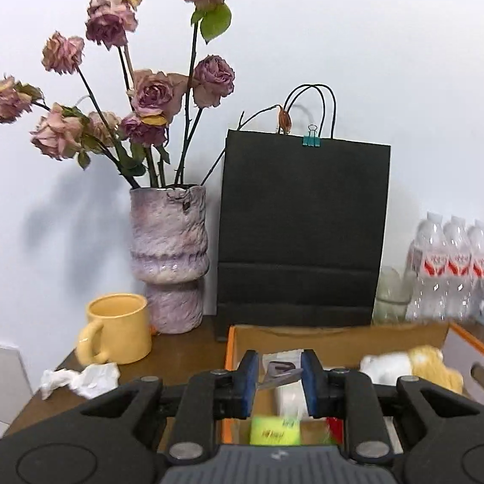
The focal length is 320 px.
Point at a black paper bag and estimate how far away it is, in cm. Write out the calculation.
Position in the image: (301, 233)
Edges: (218, 232), (383, 244)
Span in the image = sqrt((383 - 218)^2 + (244 - 232)^2) = 165 px
Real span ≈ 25.5 cm
Distance = focal length * real span / span in the image = 320 * 25.5 / 165 = 49.5 cm
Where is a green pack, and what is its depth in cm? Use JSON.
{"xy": [276, 431], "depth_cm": 28.8}
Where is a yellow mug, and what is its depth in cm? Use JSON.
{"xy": [118, 329], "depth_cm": 39.2}
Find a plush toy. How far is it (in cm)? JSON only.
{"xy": [410, 365], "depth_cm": 36.6}
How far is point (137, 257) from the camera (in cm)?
46.8
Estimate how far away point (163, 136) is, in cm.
36.8
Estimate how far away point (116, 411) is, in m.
0.078
